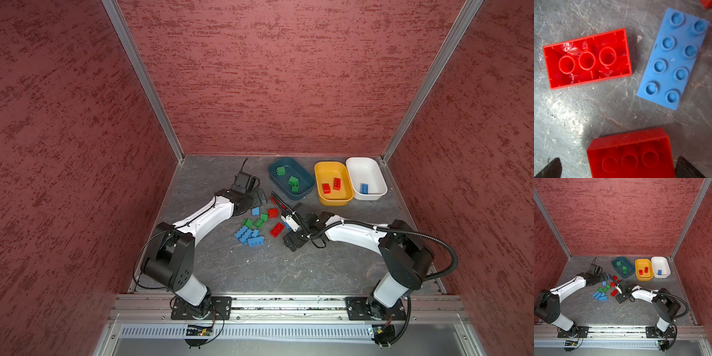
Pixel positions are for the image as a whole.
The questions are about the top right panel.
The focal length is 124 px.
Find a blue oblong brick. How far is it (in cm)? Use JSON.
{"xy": [673, 58], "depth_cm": 9.0}
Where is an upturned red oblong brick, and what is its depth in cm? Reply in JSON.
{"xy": [631, 158], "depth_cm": 10.1}
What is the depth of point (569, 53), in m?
0.10
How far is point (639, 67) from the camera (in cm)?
11.2
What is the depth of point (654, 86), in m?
0.09
